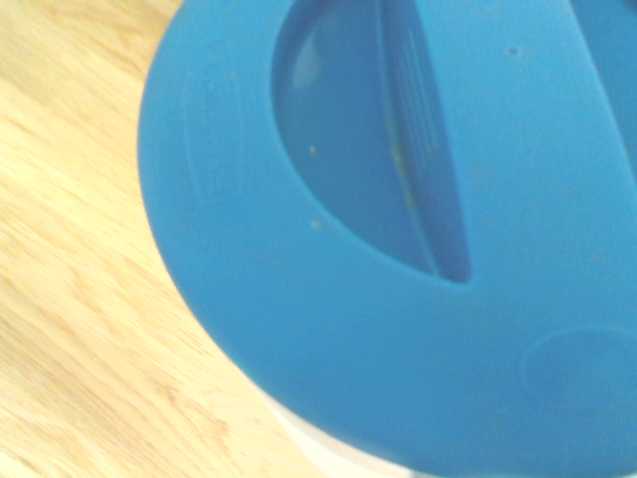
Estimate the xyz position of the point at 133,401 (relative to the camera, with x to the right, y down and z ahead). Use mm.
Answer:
(-122, 111, 400)

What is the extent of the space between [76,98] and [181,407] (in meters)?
0.221

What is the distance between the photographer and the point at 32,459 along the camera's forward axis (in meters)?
0.388

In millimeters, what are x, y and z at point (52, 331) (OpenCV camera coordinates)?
(-175, 64, 398)

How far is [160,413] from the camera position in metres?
0.400

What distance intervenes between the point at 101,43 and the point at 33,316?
0.190 m

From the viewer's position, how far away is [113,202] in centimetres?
41.0

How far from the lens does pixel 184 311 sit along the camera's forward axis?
1.343 feet

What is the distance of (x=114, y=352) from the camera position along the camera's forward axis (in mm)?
402

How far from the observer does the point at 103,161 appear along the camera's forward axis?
1.353 ft

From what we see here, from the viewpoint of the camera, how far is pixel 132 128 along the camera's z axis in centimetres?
41.7

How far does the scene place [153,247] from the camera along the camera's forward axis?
41.1 cm

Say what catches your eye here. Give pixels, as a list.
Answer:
- blue lid (328, 298)

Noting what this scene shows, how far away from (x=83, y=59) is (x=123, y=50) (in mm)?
28

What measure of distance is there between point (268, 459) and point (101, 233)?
18.7cm
